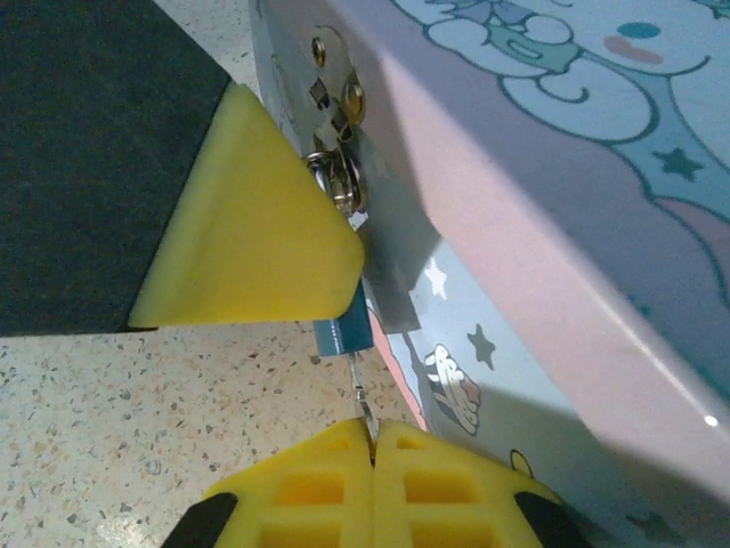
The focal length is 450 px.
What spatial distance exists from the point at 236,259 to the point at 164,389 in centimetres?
12.0

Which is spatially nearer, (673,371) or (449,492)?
(673,371)

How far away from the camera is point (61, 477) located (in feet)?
0.488

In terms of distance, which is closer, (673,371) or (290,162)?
(673,371)

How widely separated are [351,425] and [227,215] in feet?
0.163

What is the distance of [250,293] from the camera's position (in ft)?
0.211

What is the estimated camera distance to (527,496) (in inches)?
2.45

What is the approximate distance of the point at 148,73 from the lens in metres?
0.054

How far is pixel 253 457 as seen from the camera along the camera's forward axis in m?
0.142

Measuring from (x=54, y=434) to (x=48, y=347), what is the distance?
3.8 centimetres

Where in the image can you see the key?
(362,394)

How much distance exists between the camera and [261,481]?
0.221 feet

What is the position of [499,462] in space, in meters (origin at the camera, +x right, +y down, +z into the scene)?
(0.023, 0.032, 0.077)

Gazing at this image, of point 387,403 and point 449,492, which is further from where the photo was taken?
point 387,403

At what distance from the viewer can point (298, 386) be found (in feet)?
0.497

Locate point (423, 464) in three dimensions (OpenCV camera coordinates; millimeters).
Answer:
(9, 30, 72)

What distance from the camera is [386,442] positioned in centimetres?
8.0

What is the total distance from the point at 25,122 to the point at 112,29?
0.015 m
